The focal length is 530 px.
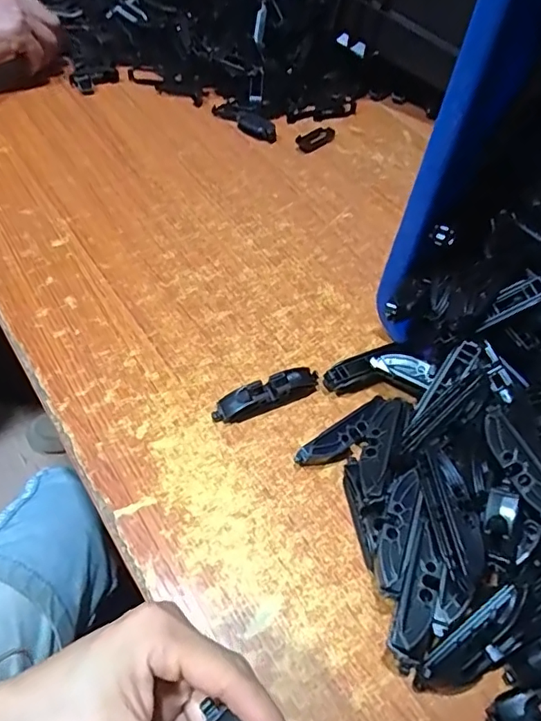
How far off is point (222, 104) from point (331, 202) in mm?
207

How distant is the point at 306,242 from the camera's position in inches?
19.97

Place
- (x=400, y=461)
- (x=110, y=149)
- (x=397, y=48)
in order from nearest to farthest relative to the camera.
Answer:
(x=400, y=461) → (x=110, y=149) → (x=397, y=48)

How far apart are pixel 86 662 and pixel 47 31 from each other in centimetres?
66.3

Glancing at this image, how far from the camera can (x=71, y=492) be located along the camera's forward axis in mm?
519

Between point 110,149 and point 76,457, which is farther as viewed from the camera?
point 110,149

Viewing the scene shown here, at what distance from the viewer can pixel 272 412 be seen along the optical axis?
0.389m

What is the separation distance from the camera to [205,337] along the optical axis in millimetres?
427

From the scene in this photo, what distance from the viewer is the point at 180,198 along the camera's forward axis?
527mm

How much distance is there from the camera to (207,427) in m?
0.377

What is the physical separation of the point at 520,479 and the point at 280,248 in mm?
295

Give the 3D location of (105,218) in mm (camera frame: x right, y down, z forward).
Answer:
(-155, -133, 503)

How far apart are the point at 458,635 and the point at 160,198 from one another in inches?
17.45

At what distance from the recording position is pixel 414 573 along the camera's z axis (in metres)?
0.294

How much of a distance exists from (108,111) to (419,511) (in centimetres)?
55.8

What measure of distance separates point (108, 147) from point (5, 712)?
524 millimetres

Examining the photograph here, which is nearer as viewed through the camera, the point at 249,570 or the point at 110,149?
the point at 249,570

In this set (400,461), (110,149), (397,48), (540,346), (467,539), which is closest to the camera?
(467,539)

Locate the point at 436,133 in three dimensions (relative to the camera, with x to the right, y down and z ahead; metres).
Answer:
(0.094, -0.128, 0.302)

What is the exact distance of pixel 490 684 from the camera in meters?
0.294

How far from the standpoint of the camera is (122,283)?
453mm

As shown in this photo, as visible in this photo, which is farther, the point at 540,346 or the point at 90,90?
the point at 90,90

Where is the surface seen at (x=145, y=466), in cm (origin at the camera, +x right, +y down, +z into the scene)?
(-8.3, 7.1, 35.6)
